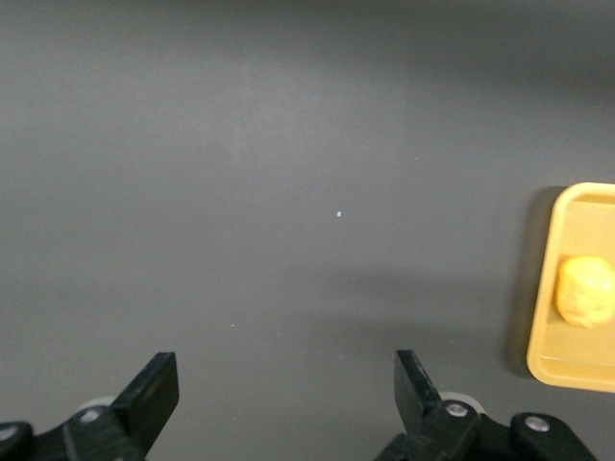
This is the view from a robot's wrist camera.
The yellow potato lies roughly 43.6 cm from the fingertips.
